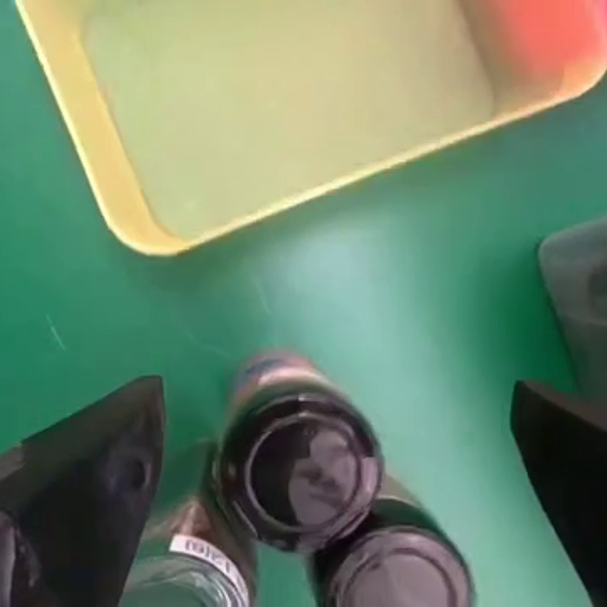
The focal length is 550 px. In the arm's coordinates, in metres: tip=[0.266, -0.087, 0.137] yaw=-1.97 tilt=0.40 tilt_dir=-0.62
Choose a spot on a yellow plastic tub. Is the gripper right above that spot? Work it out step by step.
Yellow plastic tub: pixel (241, 102)
Where the gripper would land: (314, 375)
Error right in the image ≈ -0.022 m
Error up in the image ≈ 0.112 m
Image right, in the arm's axes = (cos(yaw), sin(yaw)) = (cos(-1.97), sin(-1.97)) = (-0.389, -0.921)
Image up, in the arm's axes = (-sin(yaw), cos(yaw)) = (0.921, -0.389)
Move = error right · image right + error up · image up = -0.022 · (-0.389, -0.921) + 0.112 · (0.921, -0.389) = (0.112, -0.023) m
New position = tip + move = (0.266, -0.087) + (0.112, -0.023) = (0.378, -0.110) m
Length of the move = √(0.112² + (-0.023)²) = 0.114 m
Lined up (within 0.02 m)? 0.114 ≥ 0.02, so no
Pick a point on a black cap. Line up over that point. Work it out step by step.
Black cap: pixel (302, 456)
Where the gripper would land: (314, 375)
Error right in the image ≈ -0.004 m
Error up in the image ≈ -0.020 m
Image right, in the arm's axes = (cos(yaw), sin(yaw)) = (cos(-1.97), sin(-1.97)) = (-0.389, -0.921)
Image up, in the arm's axes = (-sin(yaw), cos(yaw)) = (0.921, -0.389)
Move = error right · image right + error up · image up = -0.004 · (-0.389, -0.921) + (-0.020) · (0.921, -0.389) = (-0.017, 0.011) m
New position = tip + move = (0.266, -0.087) + (-0.017, 0.011) = (0.249, -0.076) m
Length of the move = √((-0.017)² + 0.011²) = 0.02025 m
Lined up before moving (within 0.02 m)? 0.02025 ≥ 0.02, so no
